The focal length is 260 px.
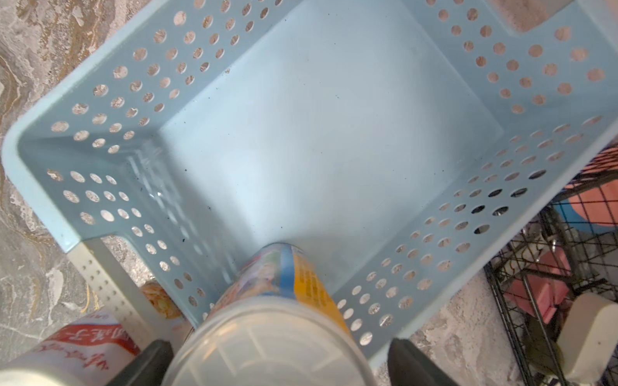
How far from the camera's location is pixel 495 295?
230mm

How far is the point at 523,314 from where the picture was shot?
9.11 inches

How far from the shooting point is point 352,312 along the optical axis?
0.180 metres

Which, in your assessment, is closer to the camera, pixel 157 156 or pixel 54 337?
pixel 54 337

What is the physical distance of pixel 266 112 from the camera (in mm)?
218

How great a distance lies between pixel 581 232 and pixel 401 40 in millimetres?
208

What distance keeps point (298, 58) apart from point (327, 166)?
8.9 centimetres

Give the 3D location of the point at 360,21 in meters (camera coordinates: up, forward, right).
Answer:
(0.136, 0.232, 0.042)

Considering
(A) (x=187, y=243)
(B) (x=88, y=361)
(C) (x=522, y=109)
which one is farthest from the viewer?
(C) (x=522, y=109)

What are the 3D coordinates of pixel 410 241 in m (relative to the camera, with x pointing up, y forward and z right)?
(-0.034, 0.204, 0.076)

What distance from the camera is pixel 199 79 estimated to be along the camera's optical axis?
0.198 m

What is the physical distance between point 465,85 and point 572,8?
0.248 feet

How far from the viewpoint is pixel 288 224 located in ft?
0.701

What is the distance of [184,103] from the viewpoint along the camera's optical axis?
0.673 ft

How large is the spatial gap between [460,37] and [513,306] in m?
0.208

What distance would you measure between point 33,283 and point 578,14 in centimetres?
40.8

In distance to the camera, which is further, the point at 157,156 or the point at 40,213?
the point at 157,156

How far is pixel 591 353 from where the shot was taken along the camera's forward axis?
19.8 cm

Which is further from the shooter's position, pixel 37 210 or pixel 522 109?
pixel 522 109

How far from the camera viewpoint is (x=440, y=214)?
20.8 centimetres

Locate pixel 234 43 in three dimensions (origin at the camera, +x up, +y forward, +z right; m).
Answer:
(0.106, 0.199, -0.058)

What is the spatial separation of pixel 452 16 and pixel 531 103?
86 mm

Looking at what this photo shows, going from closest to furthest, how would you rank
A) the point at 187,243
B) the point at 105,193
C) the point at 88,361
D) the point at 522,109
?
1. the point at 88,361
2. the point at 105,193
3. the point at 187,243
4. the point at 522,109
